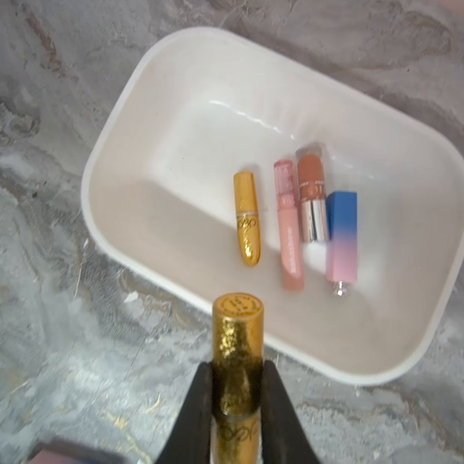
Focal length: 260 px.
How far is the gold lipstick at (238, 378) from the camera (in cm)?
8.5
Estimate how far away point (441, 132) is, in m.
0.246
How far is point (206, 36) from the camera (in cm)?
18.5
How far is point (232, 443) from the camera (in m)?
0.086
